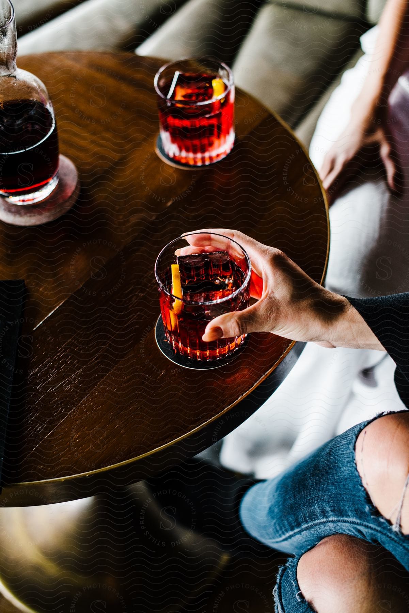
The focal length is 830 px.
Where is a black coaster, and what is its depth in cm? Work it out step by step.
Pixel: (184, 358)
Opposite edges: (155, 340), (225, 365)
Size in the image = sqrt((225 - 155)^2 + (365 - 340)^2) = 74 px
Real size ≈ 6.8 cm
Distance from the camera = focal length * real size / size in the image = 830 * 6.8 / 74 = 76.3 cm
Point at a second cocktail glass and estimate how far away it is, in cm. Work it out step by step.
Pixel: (201, 291)
Opposite edges: (195, 358), (207, 232)
Size in the image = sqrt((207 - 195)^2 + (358 - 232)^2) = 127 px
Real size ≈ 11.8 cm
Distance from the camera = focal length * real size / size in the image = 830 * 11.8 / 127 = 77.1 cm
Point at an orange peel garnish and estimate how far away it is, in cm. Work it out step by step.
Pixel: (176, 288)
Opposite edges: (175, 264), (178, 314)
Size in the image = sqrt((178 - 175)^2 + (314 - 264)^2) = 50 px
Real size ≈ 4.6 cm
Distance from the camera = focal length * real size / size in the image = 830 * 4.6 / 50 = 76.4 cm
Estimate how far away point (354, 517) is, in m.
0.821
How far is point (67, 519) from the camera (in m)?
1.016
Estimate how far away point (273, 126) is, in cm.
92.3
